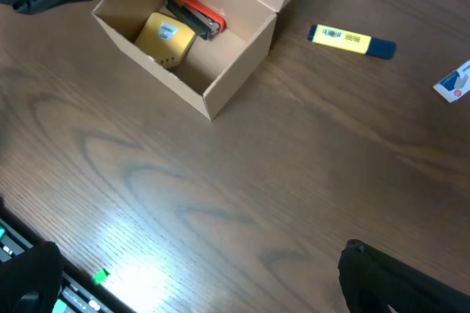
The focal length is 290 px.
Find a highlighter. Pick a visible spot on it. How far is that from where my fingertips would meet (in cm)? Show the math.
Where the fingertips would meet: pixel (196, 264), depth: about 9.5 cm
Highlighter: pixel (333, 36), depth: about 40.9 cm
Forward = object depth - fingertip depth = 40.9 - 9.5 = 31.4 cm
Right of the fingertips: about 19.5 cm
Down from the fingertips: about -20.9 cm
Straight-line distance = sqrt(forward^2 + right^2 + down^2) = sqrt(31.4^2 + 19.5^2 + (-20.9)^2) = 42.5 cm
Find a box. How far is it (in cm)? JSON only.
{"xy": [210, 53], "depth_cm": 44.2}
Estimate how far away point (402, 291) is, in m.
0.07
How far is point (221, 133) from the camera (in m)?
0.42
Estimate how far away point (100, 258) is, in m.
0.42
